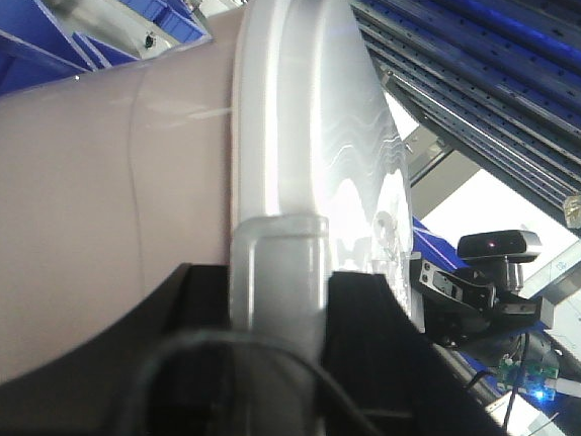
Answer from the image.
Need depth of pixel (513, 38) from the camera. Seen from the camera, pixel (513, 38) lies at a depth of 21.8in.
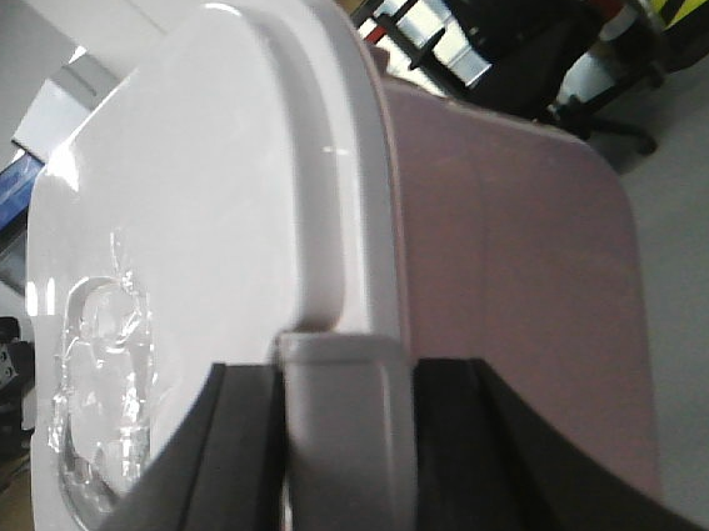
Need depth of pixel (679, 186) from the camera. Seen from the camera, pixel (679, 186) lies at a depth of 64.7in.
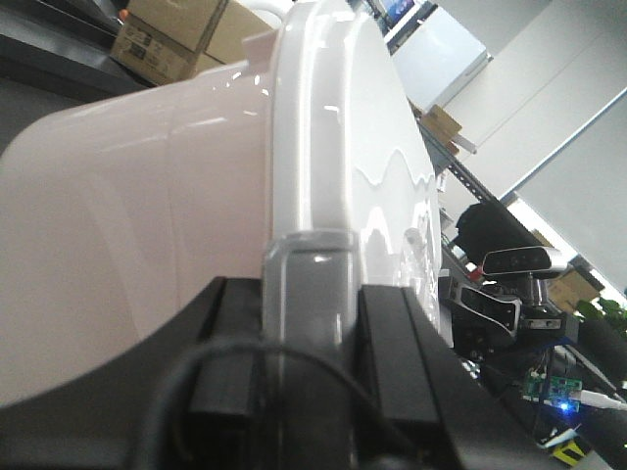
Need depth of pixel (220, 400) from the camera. Seen from the camera, pixel (220, 400) lies at a depth of 2.9in.
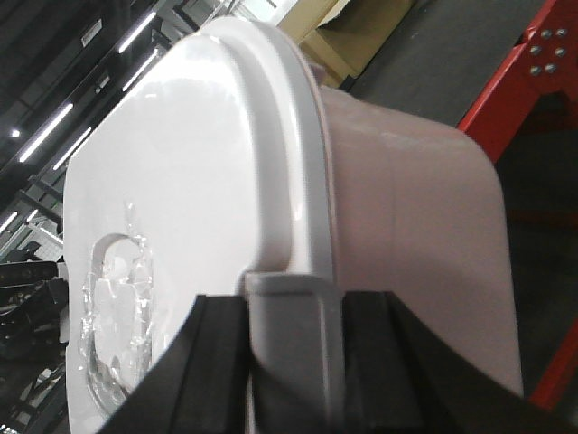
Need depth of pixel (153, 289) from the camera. Seen from the camera, pixel (153, 289) lies at a depth of 6.8in.
